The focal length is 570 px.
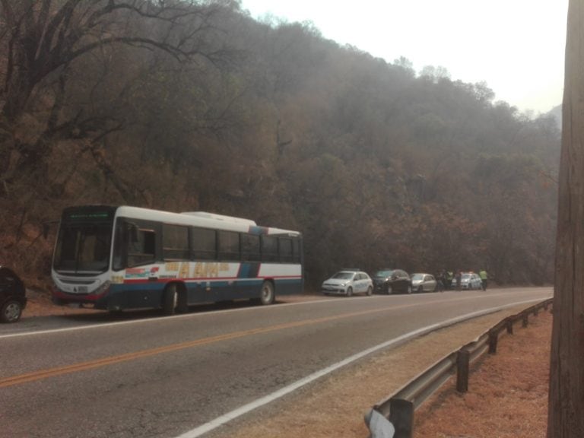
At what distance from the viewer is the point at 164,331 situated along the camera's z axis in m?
13.0

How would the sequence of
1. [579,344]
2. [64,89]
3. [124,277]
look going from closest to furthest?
[579,344] < [124,277] < [64,89]

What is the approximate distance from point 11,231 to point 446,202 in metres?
60.2

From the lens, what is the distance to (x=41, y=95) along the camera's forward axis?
24938 mm

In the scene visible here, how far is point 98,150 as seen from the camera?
26.5 meters

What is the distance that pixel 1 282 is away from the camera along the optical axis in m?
13.1

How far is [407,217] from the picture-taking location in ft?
179

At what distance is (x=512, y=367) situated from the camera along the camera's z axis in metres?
10.4

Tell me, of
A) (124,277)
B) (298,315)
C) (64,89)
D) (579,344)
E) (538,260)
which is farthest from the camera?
(538,260)

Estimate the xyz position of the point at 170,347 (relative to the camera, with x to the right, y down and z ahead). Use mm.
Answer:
(-2303, 2433, 10906)

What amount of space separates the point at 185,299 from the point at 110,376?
28.9 feet

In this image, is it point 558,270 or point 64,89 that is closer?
point 558,270

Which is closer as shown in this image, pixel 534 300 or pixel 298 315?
pixel 298 315

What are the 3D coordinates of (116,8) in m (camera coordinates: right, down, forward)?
(-7.06, -8.47, 23.14)

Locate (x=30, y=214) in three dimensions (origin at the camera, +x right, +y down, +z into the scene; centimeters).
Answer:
(-955, -15, 2100)

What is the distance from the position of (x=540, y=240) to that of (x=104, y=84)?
60.2 m

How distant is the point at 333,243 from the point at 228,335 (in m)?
25.8

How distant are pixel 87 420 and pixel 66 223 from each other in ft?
33.6

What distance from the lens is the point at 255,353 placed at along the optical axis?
35.3 feet

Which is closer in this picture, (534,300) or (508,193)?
(534,300)

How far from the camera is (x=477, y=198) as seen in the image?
75.9 meters

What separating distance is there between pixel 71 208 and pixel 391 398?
12.5m

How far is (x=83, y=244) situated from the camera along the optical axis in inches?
593
